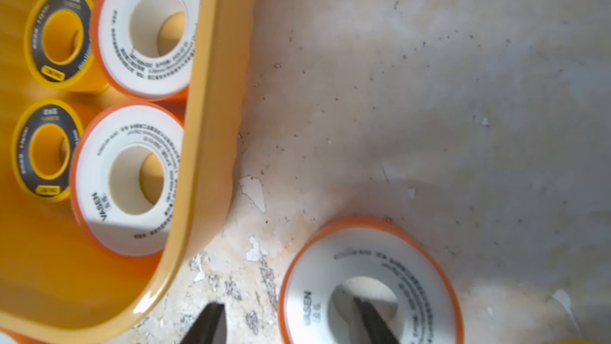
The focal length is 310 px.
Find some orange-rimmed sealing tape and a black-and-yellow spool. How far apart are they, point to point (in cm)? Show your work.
Orange-rimmed sealing tape: pixel (148, 1), depth ≈ 15.3 cm
Black-and-yellow spool: pixel (50, 126), depth ≈ 16.9 cm
Offset in the image plane ≈ 8.4 cm
Depth offset = 16.9 - 15.3 = 1.6 cm
Distance = √(offset in the image plane² + depth offset²) = √(8.4² + 1.6²) = 8.6 cm
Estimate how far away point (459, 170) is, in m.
0.138
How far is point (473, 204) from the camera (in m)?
0.136
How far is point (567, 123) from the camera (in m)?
0.129
